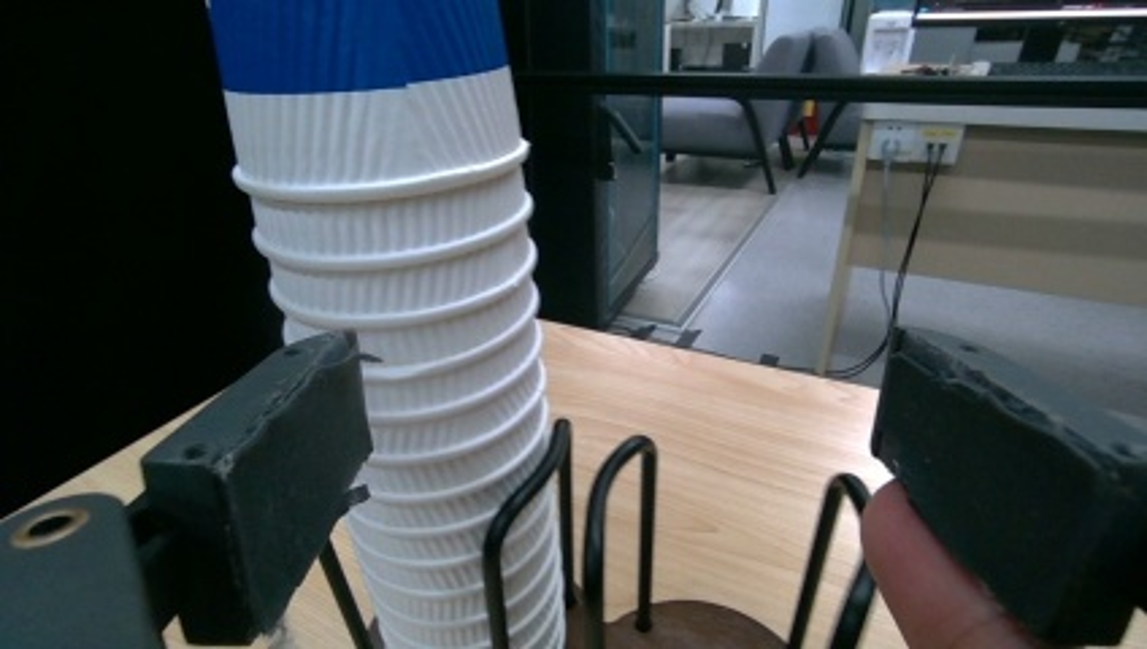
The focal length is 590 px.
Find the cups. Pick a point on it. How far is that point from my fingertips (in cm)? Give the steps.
Where the fingertips would meet: at (618, 358), depth ~ 11.2 cm
Cups: at (407, 336), depth ~ 15.3 cm
Forward = object depth - fingertip depth = 15.3 - 11.2 = 4.1 cm
Right of the fingertips ~ -5.2 cm
Down from the fingertips ~ -0.3 cm
Straight-line distance = sqrt(forward**2 + right**2 + down**2) = sqrt(4.1**2 + (-5.2)**2 + (-0.3)**2) = 6.6 cm
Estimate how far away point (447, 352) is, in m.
0.158
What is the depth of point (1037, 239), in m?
1.258
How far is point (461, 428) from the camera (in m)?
0.170
